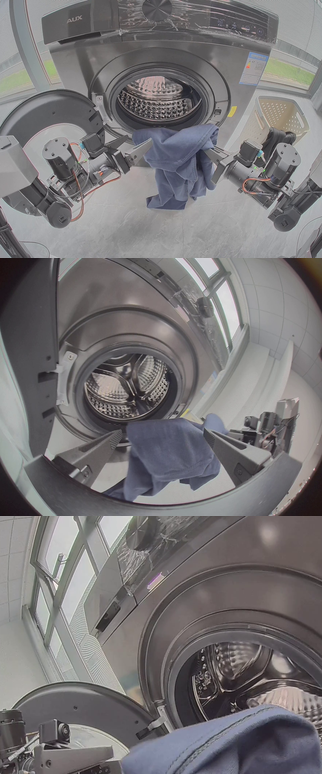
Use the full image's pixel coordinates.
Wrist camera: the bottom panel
Guess how far point (82, 570) is from the lens.

Point (82, 570) sits about 199.4 cm away.

Guess how far point (193, 562) is from the lens.

Point (193, 562) sits about 22.8 cm away.

Guess how far point (74, 560) is from the lens.

Point (74, 560) sits about 206.4 cm away.

